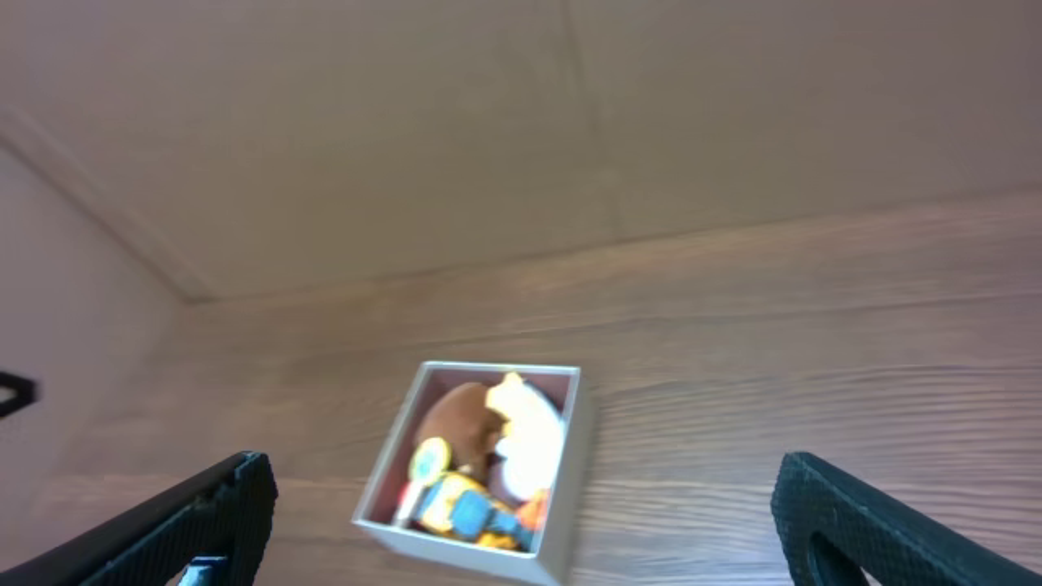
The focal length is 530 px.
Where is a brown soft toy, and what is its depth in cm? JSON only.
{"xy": [461, 422], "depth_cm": 56.8}
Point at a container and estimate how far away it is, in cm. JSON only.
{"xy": [440, 547], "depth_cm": 49.9}
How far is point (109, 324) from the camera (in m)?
0.973
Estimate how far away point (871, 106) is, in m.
0.597
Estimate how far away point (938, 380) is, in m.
0.518
